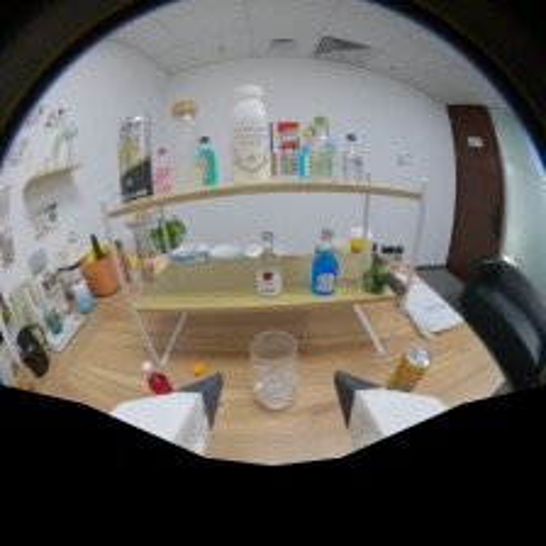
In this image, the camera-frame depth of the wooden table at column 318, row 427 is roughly 26.5 cm.
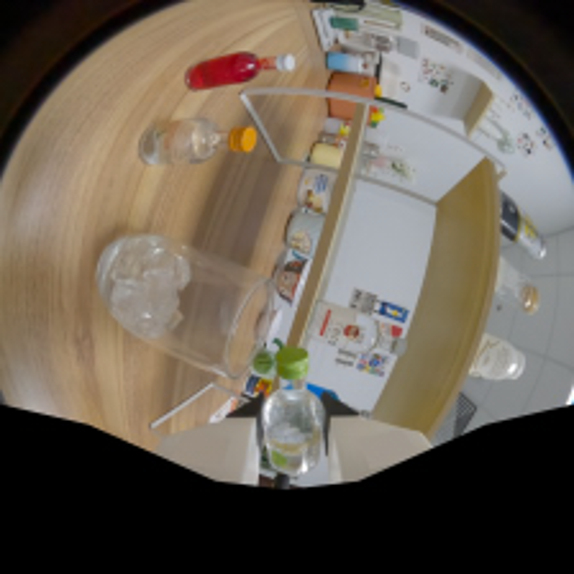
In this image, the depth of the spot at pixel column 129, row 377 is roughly 18.8 cm.
